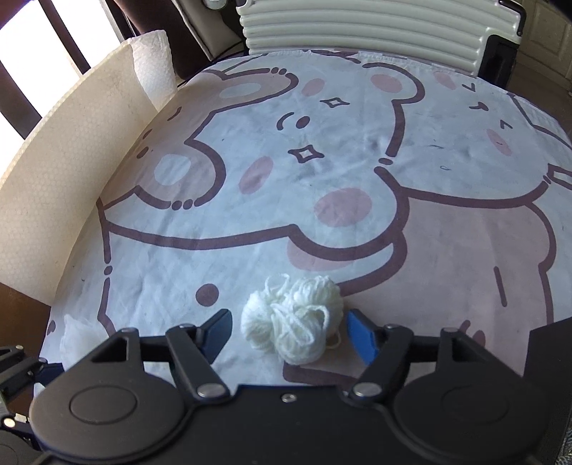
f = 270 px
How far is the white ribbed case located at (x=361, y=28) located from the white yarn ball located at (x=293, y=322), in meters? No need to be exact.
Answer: 0.44 m
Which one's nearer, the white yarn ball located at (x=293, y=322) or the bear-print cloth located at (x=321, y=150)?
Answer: the white yarn ball
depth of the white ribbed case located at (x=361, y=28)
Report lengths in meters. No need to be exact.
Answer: 0.31 m
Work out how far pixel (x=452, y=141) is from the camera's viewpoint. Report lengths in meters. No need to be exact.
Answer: 0.25 m
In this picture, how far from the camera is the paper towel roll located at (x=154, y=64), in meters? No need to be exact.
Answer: 0.32 m
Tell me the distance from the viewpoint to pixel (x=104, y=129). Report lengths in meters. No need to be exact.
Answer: 0.29 m
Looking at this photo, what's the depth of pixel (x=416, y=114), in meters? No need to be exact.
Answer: 0.27 m
